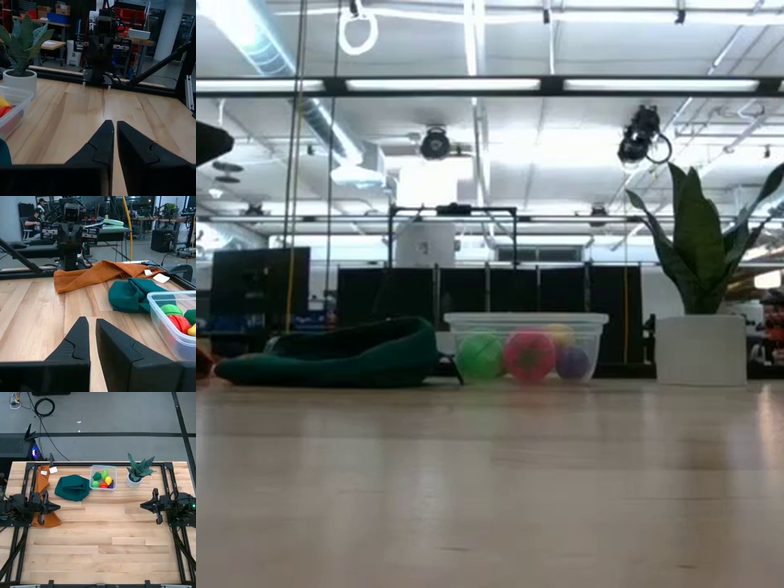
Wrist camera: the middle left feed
Query: What is the depth value of the spot at column 14, row 273? I need it in centimeters. Tell me briefly.
Result: It's about 73.8 centimetres away.
Query: Is it the case that the spot at column 161, row 272 is closer to the camera than the spot at column 67, row 307?
Result: No
Query: Could you estimate how far the spot at column 142, row 314 is from the camera? I need it in centimeters. Tell me briefly.
Result: 46.4 centimetres from the camera.
Query: How far into the scene is the spot at column 170, row 270, counting from the camera? I need it in centimeters. Tell me briefly.
Result: About 70.4 centimetres from the camera.
Query: Quick one: depth of the spot at column 8, row 237? I need it in centimeters. Tell me briefly.
Result: Close to 523.2 centimetres.
Query: I want to know how far the spot at column 165, row 211 is from the camera. I need it in centimeters. Tell me briefly.
Result: About 481.8 centimetres from the camera.
